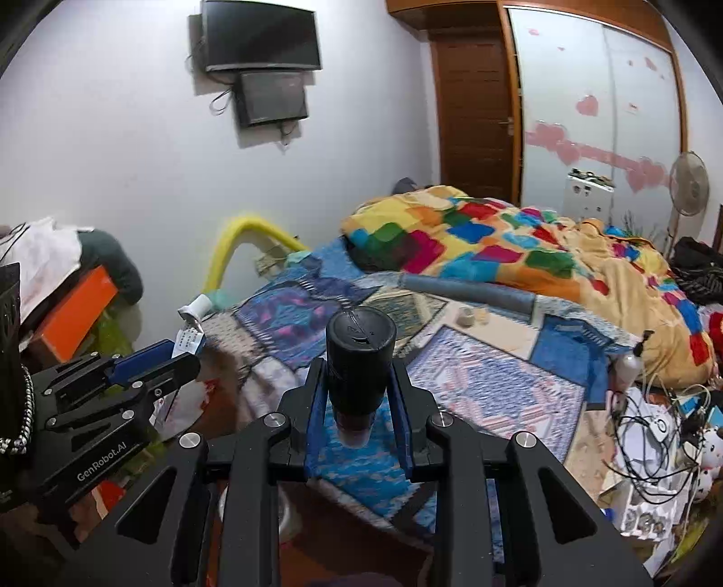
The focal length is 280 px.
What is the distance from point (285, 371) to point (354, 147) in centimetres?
171.7

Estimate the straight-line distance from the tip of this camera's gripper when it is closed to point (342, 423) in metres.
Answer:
0.02

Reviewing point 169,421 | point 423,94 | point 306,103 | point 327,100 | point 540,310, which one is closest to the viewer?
point 540,310

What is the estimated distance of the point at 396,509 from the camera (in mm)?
344

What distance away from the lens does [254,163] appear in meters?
1.19

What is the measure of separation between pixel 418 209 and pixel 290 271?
1.655 ft

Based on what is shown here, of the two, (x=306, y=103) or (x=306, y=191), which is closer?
(x=306, y=103)

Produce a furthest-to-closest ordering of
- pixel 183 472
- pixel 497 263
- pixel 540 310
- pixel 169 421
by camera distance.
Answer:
1. pixel 169 421
2. pixel 497 263
3. pixel 540 310
4. pixel 183 472

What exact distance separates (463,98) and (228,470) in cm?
311.2

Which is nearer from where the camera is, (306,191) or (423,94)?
(306,191)

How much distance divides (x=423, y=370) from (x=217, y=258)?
107.0 centimetres

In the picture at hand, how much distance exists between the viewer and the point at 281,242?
1398mm

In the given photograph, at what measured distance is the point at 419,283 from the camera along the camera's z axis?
0.78m

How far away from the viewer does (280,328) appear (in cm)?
55.0

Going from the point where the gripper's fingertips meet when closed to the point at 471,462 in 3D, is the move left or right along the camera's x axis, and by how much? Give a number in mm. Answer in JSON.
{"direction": "right", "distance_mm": 29}

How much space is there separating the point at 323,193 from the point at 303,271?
1.01m

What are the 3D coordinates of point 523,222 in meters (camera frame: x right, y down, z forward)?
(0.701, -0.315, 0.964)

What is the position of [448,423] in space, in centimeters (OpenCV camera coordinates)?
(2.9, 3.7, 7.4)

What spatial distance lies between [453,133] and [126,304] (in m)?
3.05

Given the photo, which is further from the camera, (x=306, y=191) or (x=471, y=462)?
(x=306, y=191)

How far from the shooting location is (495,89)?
183.8cm

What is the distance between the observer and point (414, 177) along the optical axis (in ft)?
8.26

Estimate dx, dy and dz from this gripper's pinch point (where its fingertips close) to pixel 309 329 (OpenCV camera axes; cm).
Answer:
(-9.1, 2.7, 44.3)

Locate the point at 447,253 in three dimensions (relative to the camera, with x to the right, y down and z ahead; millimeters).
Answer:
(283, -135, 799)

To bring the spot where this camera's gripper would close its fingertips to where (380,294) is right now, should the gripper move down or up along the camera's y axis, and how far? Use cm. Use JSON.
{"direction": "up", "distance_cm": 4.8}

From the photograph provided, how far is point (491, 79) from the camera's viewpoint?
1.79 metres

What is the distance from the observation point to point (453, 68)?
6.388ft
